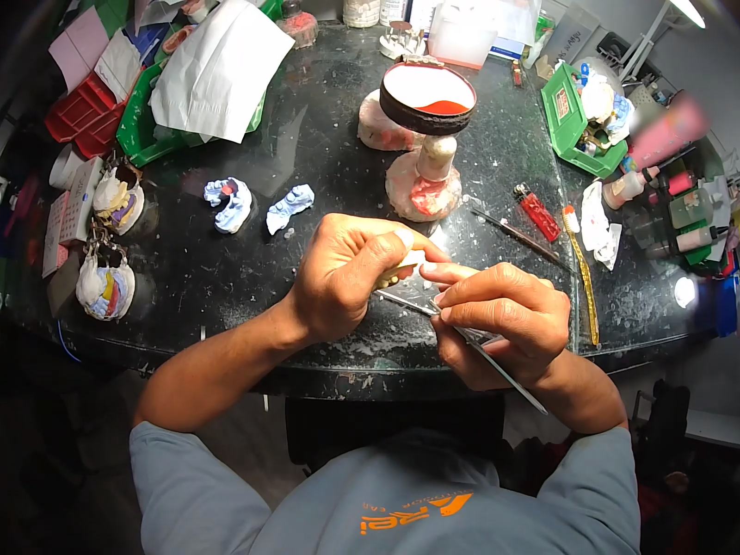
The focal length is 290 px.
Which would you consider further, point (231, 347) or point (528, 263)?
point (528, 263)

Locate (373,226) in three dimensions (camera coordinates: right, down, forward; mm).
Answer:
(2, -34, 189)

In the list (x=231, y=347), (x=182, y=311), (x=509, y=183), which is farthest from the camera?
(x=509, y=183)

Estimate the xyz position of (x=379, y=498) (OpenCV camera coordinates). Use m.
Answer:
(0.009, 0.263, 0.262)

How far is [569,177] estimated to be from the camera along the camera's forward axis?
329 mm

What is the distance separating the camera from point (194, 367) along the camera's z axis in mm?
203

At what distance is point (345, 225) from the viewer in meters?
0.187

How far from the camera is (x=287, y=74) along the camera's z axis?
335 millimetres

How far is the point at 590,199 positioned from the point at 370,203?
329mm

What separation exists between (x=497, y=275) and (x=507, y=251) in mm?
170

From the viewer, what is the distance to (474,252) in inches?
11.99

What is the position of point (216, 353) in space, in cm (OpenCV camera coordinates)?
(-12.8, 6.1, 20.4)

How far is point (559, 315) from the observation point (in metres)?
0.153

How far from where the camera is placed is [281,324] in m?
0.200

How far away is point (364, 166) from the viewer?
314 mm

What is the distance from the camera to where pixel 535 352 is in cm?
15.2

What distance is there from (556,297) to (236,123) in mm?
320

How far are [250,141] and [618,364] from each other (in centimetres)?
61.3

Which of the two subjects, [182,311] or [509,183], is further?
[509,183]

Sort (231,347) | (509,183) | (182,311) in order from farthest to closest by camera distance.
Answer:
(509,183) > (182,311) > (231,347)

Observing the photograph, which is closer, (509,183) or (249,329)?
(249,329)

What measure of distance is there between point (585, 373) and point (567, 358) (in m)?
0.040

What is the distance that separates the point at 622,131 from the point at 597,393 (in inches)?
14.07
